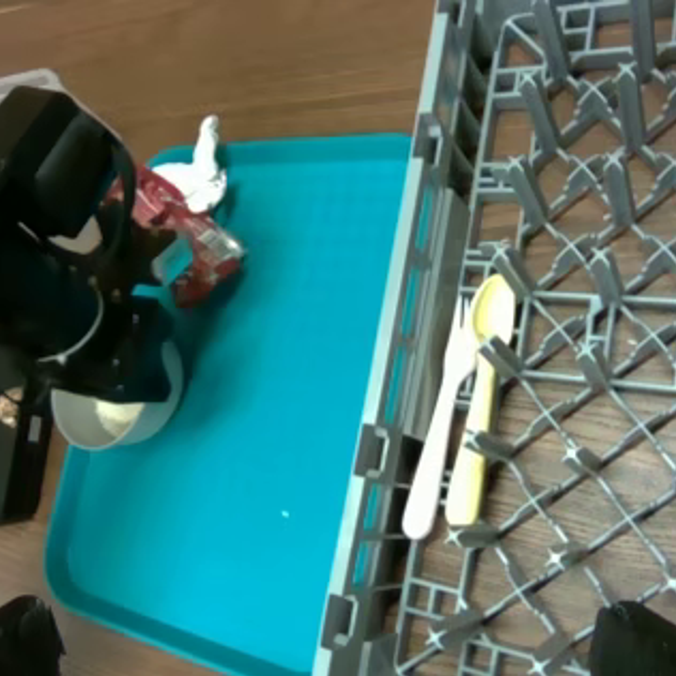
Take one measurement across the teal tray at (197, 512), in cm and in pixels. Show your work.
Actual size: about 41.6 cm
Edge pixels: (172, 651), (266, 142)
Size in the image = sqrt((266 - 172)^2 + (651 - 142)^2) = 518 px
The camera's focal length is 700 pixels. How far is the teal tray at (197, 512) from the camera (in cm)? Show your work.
Distance from the camera = focal length * actual size / size in the image = 700 * 41.6 / 518 = 56.2 cm
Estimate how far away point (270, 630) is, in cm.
49.9
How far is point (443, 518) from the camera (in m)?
0.448
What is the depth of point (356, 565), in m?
0.397
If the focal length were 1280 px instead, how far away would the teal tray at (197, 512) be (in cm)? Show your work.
Distance from the camera = focal length * actual size / size in the image = 1280 * 41.6 / 518 = 102.8 cm
